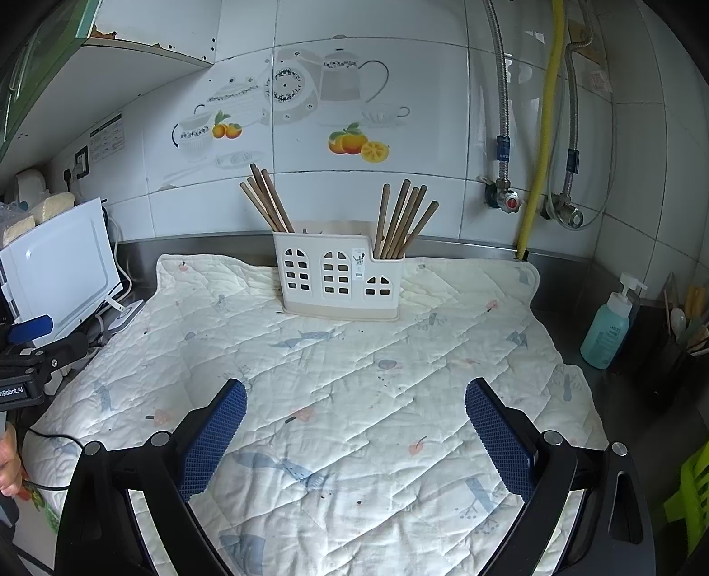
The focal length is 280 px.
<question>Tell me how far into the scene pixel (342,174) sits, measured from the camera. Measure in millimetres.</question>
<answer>About 441 millimetres.</answer>
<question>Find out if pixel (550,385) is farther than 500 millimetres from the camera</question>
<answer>No.</answer>
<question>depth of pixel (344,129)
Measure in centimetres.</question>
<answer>About 40.5 centimetres.</answer>
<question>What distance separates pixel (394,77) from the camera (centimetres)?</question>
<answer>About 35.3 centimetres.</answer>
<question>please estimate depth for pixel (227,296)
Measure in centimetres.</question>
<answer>About 49.9 centimetres.</answer>
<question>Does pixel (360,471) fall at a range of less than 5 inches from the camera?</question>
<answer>No.</answer>
